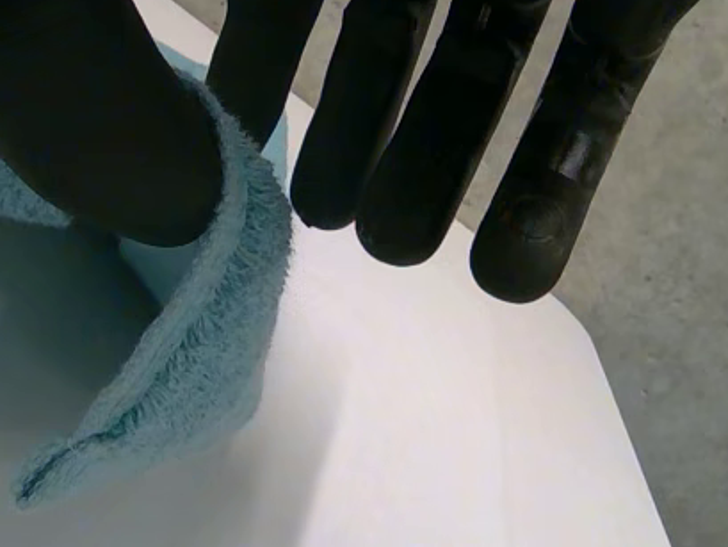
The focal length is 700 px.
Need depth of point 403,360 from the camera. I need it in inches. Digits only. 13.3
Need depth of point 686,514 from the camera. I need it in inches. Digits only. 29.6
Need depth of point 684,355 from the camera. I need it in inches. Digits only. 27.2
Need depth of point 452,531 from the camera. I need it in inches. Digits only. 10.1
Need depth of point 534,405 from the camera. I need it in inches. Digits only. 16.6
Need depth of point 511,136 from the camera. I need it in inches. Digits only. 25.0
How far does point 534,405 sit from point 684,355, in inches? Digits only. 13.3
What depth does the camera see point 545,432 at, in inches? Digits only. 15.7
